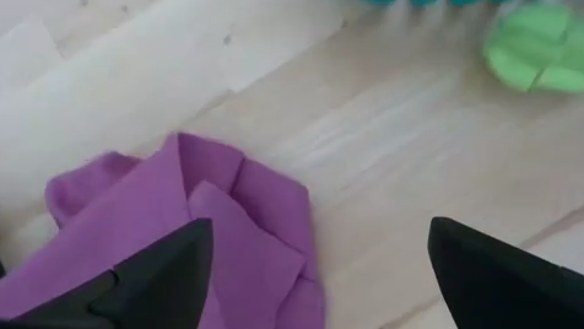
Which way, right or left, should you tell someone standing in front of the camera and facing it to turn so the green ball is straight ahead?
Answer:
left
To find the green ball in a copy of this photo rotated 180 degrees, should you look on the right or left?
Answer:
left
